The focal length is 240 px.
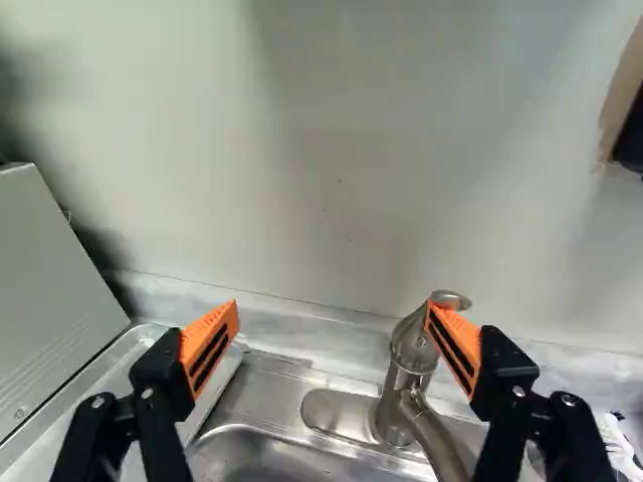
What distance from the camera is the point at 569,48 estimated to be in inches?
6.94

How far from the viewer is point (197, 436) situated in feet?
1.04

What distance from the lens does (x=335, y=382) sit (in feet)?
1.24

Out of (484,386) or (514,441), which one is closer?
(514,441)

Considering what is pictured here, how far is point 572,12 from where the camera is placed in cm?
16.5

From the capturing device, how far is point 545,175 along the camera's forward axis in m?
0.23

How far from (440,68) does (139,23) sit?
0.31 m

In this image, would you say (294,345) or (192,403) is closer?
(192,403)

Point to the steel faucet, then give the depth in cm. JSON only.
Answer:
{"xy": [409, 366], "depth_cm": 23.2}

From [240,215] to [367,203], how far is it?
0.583 ft

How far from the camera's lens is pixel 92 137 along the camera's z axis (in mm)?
324

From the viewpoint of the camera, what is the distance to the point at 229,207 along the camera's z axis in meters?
0.33

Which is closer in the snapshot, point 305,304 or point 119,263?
point 305,304

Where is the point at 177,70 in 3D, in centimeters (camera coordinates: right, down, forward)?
(-16.8, -19.7, 25.5)

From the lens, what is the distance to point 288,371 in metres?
0.40

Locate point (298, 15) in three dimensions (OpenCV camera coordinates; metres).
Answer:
(-0.029, -0.210, 0.207)

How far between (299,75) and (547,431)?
308 millimetres

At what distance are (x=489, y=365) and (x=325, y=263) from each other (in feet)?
0.83

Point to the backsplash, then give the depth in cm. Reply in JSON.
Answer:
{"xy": [300, 308], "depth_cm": 38.9}
